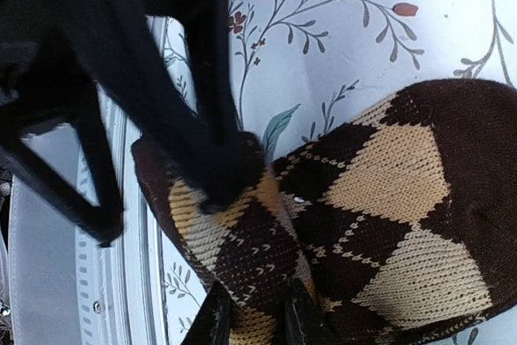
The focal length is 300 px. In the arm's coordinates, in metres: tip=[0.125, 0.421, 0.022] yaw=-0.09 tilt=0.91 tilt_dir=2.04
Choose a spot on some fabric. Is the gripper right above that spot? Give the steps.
Fabric: pixel (409, 202)
Where the gripper would land: (288, 281)
Gap right in the picture ≈ 0.050 m
Gap up in the picture ≈ 0.027 m
Picture right, in the arm's axes = (cos(yaw), sin(yaw)) = (cos(-0.09), sin(-0.09)) = (0.996, -0.090)
Picture up, in the arm's axes = (-sin(yaw), cos(yaw)) = (0.090, 0.996)
Move = gap right × picture right + gap up × picture up = 0.050 × (0.996, -0.090) + 0.027 × (0.090, 0.996) = (0.052, 0.022) m
Goal = tip + move = (0.125, 0.421) + (0.052, 0.022) = (0.177, 0.443) m
Distance to move = √(0.052² + 0.022²) = 0.056 m
Lined up (within 0.02 m)? 0.056 ≥ 0.02, so no
